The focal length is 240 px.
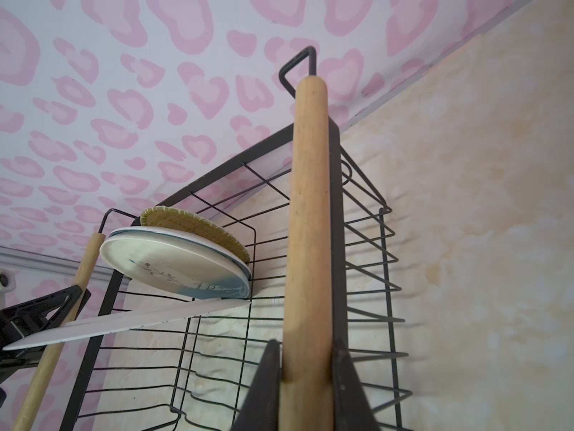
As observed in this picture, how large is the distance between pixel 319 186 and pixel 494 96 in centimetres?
28.2

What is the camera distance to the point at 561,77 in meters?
0.216

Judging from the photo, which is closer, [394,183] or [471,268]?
[471,268]

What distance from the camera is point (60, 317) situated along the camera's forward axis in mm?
356

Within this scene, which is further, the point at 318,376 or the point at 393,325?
the point at 393,325

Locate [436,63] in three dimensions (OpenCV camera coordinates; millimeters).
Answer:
(213, -202, 330)

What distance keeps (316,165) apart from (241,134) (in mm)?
355

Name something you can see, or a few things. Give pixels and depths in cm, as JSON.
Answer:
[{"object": "yellow-green weave plate", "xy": [189, 223], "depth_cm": 31.5}]

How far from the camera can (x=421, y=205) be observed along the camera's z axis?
26.5 cm

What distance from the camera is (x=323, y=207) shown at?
0.102 m

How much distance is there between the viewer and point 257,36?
1.032 feet

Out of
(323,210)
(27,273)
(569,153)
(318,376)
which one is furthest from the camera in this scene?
(27,273)

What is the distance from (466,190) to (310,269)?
235 mm

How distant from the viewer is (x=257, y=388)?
0.227 ft

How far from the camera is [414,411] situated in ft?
0.685

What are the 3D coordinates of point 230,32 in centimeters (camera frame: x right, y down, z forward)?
(-7.0, -21.6, 31.1)

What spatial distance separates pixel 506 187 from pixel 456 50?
0.197m

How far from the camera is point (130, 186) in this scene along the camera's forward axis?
1.724 ft
